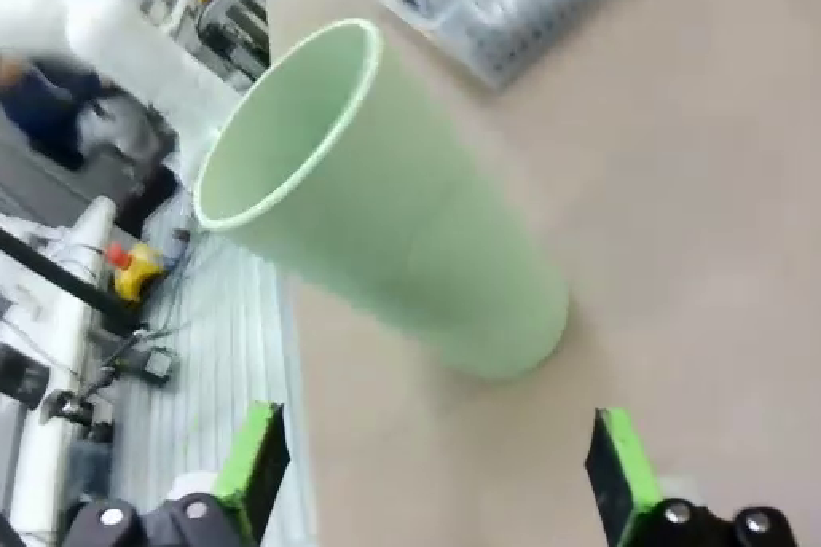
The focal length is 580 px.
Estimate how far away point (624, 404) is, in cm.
22.5
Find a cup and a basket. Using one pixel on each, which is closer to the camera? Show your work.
Cup: at (388, 230), depth ≈ 17.8 cm
Basket: at (561, 5), depth ≈ 36.5 cm
Compare the depths: 17.8 < 36.5
Closer to the camera: cup
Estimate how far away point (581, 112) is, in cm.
32.9
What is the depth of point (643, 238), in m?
0.260
